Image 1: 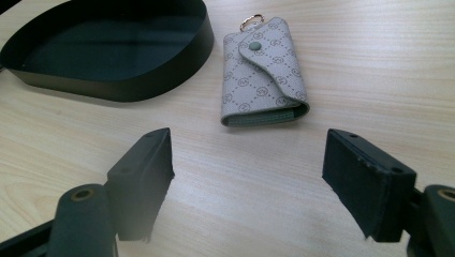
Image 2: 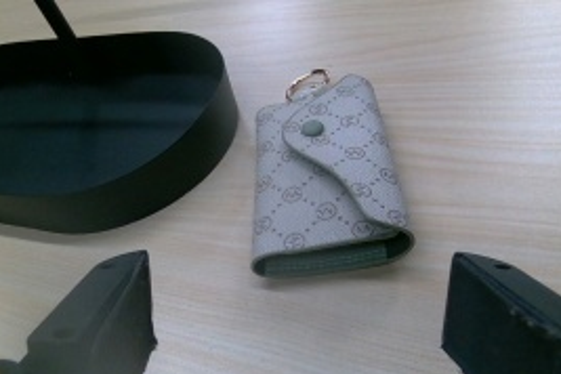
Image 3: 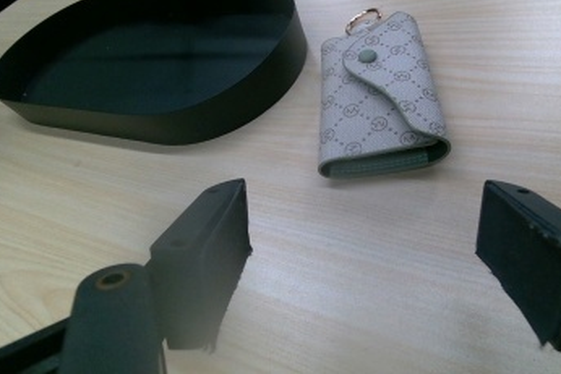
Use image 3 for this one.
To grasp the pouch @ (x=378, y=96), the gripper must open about 0.063 metres.
